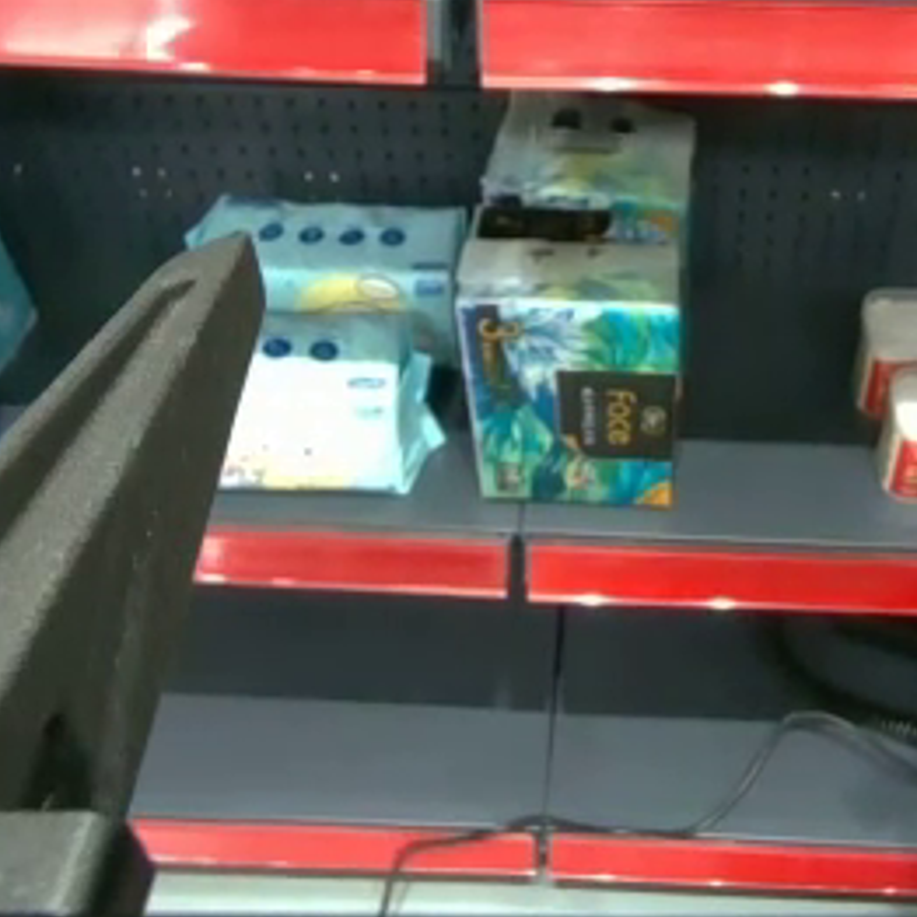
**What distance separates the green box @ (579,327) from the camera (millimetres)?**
around 668 millimetres

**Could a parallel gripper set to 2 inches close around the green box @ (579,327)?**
no

